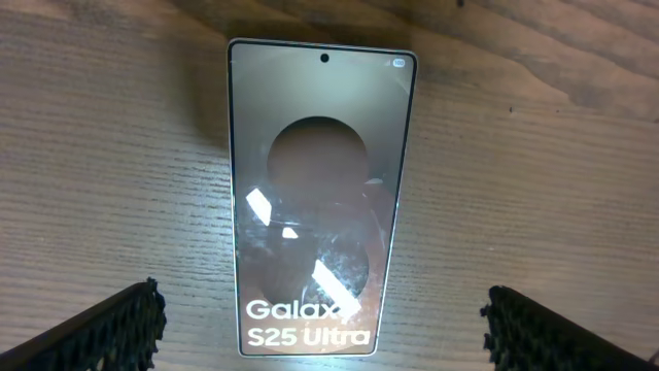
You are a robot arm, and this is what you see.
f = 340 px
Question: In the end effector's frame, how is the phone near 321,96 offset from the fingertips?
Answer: 3 mm to the left, 44 mm up, 71 mm forward

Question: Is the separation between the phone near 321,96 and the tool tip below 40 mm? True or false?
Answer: false

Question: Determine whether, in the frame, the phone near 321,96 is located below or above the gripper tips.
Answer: above

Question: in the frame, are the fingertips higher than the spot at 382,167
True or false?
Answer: false

